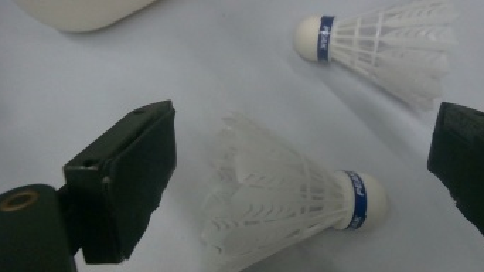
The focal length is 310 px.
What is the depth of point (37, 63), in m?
0.17
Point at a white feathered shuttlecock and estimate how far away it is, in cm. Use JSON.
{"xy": [279, 199], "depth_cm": 11.0}
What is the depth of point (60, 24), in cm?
16.2
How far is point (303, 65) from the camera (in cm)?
18.7
